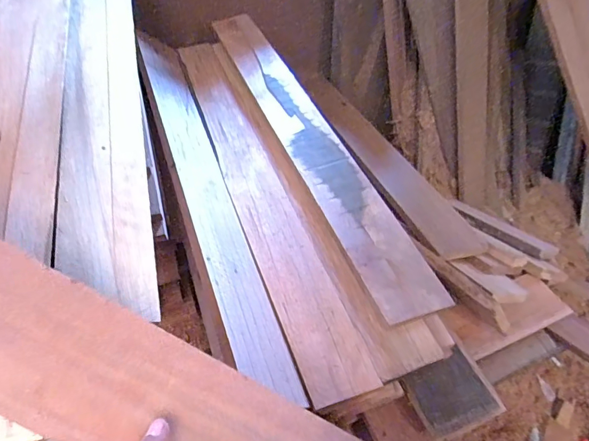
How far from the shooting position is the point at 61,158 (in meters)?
0.529

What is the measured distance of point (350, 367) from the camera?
63.4 cm

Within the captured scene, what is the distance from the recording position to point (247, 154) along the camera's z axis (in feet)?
3.017

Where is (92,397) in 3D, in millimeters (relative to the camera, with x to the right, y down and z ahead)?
(-161, 141, 332)

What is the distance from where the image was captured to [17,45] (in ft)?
1.980

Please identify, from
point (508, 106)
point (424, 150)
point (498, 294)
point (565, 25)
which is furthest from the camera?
point (508, 106)

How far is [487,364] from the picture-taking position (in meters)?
0.932

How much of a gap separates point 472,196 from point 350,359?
0.954m

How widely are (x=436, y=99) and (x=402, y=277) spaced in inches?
32.43

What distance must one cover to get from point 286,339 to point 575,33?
3.673 feet

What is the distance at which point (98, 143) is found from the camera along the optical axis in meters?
0.567

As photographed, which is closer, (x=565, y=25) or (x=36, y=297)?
(x=36, y=297)

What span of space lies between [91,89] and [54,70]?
2.19 inches

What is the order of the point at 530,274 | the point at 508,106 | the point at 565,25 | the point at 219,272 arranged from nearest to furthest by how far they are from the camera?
the point at 219,272
the point at 530,274
the point at 565,25
the point at 508,106

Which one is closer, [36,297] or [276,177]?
[36,297]

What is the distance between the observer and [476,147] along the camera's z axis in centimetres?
135.7

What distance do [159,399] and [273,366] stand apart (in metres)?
0.269

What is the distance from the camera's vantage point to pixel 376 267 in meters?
0.721

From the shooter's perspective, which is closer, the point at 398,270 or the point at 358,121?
the point at 398,270

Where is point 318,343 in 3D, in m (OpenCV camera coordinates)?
(0.036, 0.185, 0.653)

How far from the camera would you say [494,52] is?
1.318 metres

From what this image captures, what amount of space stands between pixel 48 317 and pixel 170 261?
0.470 metres

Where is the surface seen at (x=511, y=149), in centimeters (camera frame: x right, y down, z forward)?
(81.1, -26.5, 168.1)
